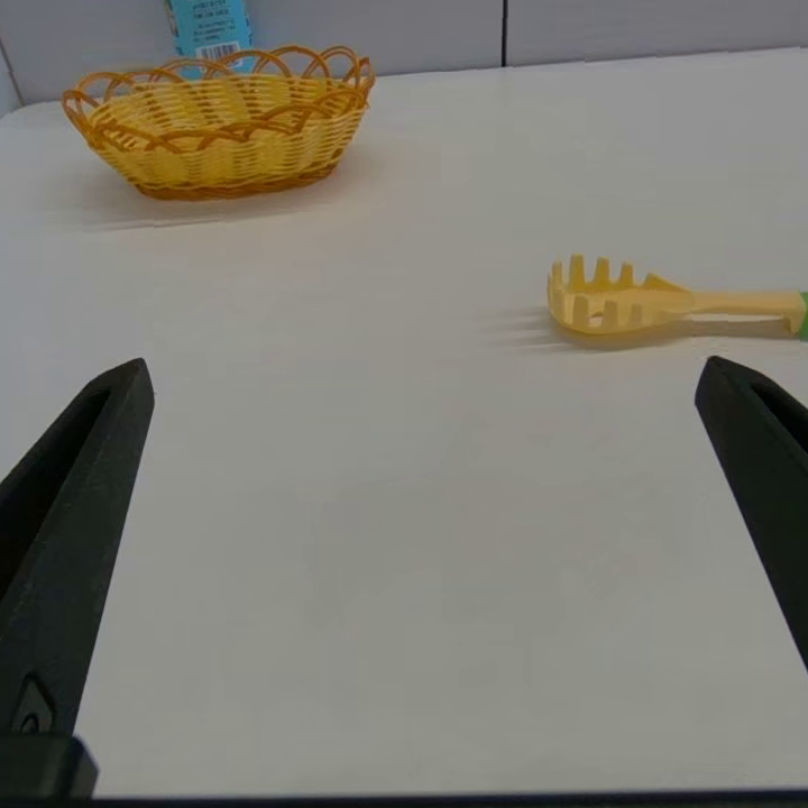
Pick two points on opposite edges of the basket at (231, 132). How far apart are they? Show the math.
Actual span ≈ 15.8 cm
Edges: (90, 145), (366, 104)
Span in pixels = √((366 − 90)² + (145 − 104)²) = 279 px
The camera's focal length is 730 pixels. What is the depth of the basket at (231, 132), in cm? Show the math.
Depth = focal length × actual span / span in pixels = 730 × 15.8 / 279 = 41.3 cm
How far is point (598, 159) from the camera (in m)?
0.432
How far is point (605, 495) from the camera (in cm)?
23.1
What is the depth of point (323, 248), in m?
0.370
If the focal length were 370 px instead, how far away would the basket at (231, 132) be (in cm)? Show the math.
Depth = focal length × actual span / span in pixels = 370 × 15.8 / 279 = 21.0 cm
